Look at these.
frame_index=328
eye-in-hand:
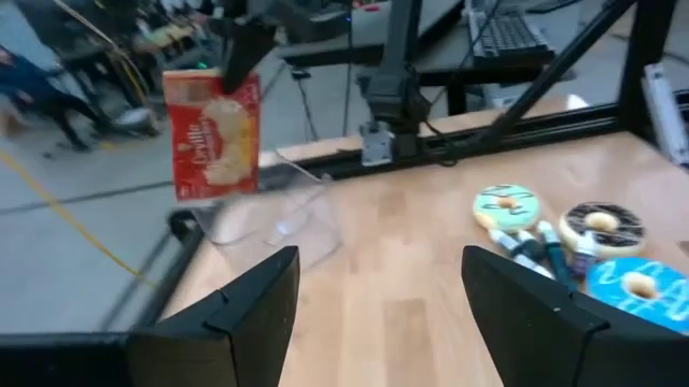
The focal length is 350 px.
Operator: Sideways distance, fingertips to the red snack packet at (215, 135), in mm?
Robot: Should be 165 mm left.
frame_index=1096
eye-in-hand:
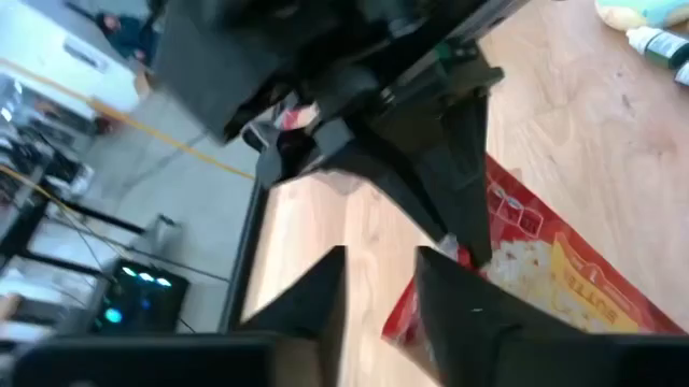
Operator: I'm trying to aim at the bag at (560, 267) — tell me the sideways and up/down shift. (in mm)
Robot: The offset is 81 mm right and 24 mm down.
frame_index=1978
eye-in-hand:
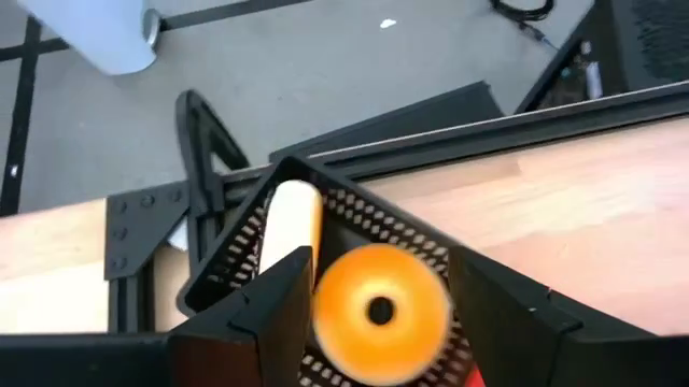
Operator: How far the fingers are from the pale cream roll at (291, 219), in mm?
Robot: Around 72 mm, I'd say.
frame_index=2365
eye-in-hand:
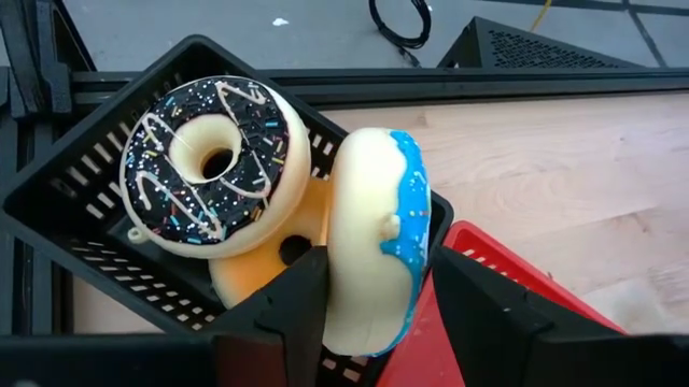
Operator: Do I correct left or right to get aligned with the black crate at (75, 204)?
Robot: Should be left.
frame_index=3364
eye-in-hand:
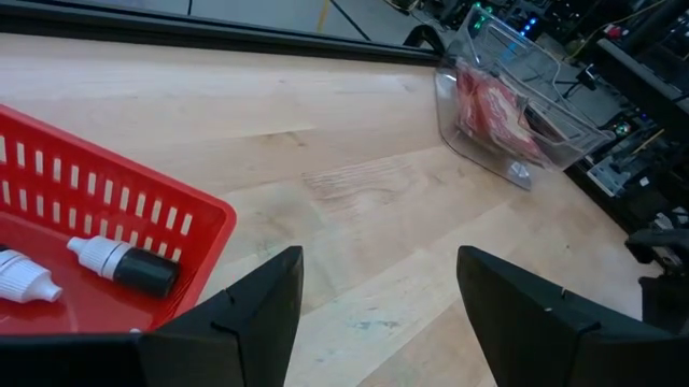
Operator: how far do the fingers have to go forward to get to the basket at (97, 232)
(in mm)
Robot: About 52 mm.
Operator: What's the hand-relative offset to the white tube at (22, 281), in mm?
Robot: Estimate: 138 mm left, 22 mm down and 19 mm forward.
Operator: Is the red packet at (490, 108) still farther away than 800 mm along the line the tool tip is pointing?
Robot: No.
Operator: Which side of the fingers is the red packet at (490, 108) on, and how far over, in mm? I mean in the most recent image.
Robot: Something like 170 mm right.
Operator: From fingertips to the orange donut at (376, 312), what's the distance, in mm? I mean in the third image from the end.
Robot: 101 mm, roughly.
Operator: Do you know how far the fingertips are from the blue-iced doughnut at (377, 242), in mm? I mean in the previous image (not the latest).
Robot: Close to 20 mm.
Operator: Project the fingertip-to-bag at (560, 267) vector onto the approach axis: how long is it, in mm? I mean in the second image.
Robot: 33 mm along the approach axis.
